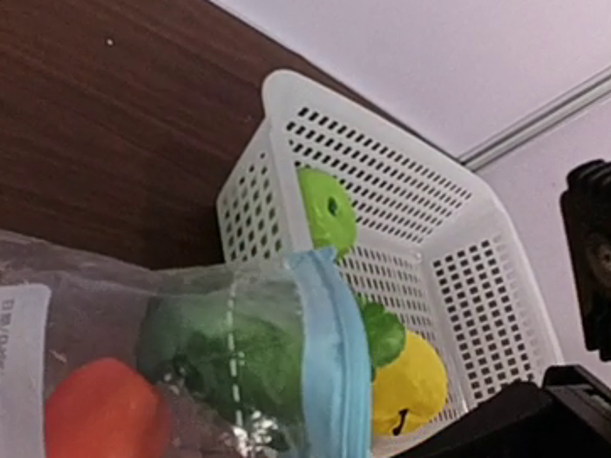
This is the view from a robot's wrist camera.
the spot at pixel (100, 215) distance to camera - 330 mm
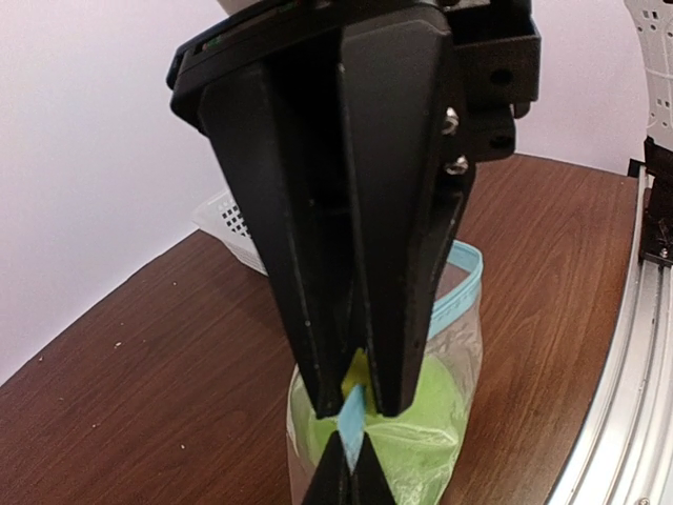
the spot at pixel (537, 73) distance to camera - 74 mm
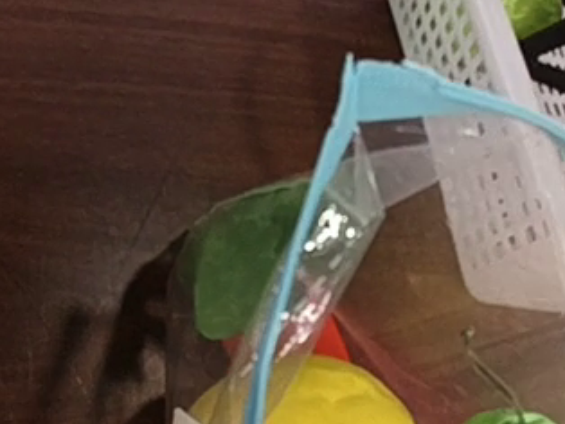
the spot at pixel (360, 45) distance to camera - 321 mm
